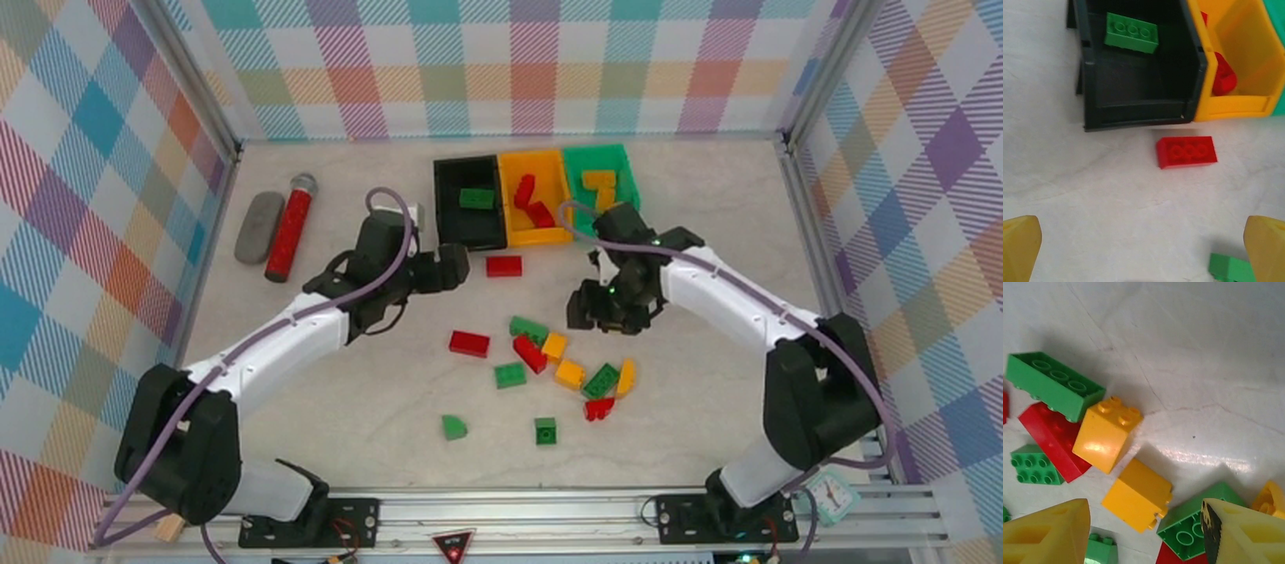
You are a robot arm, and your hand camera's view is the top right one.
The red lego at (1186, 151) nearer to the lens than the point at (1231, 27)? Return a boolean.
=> True
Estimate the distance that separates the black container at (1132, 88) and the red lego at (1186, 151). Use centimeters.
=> Approximately 10.0 cm.
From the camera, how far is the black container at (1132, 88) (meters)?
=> The camera is 0.280 m from the black container at (1132, 88).
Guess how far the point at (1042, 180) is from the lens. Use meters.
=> 0.214 m from the camera.
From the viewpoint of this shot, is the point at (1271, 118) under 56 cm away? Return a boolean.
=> True
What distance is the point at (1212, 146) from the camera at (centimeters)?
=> It's roughly 26.6 cm from the lens.
